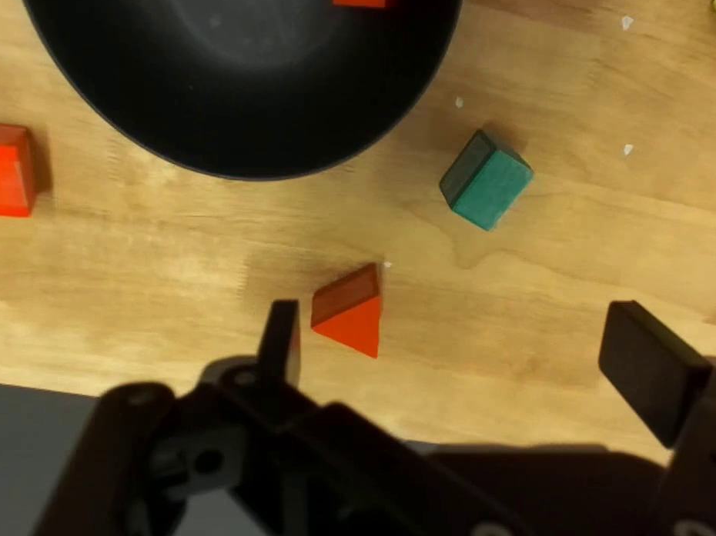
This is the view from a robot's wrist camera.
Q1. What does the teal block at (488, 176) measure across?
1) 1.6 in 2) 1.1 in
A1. 1

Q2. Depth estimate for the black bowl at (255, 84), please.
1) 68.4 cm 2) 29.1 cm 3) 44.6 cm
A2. 2

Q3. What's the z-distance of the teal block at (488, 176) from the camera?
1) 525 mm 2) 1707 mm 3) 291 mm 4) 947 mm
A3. 3

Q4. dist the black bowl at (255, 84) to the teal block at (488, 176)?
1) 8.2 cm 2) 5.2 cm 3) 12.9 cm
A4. 3

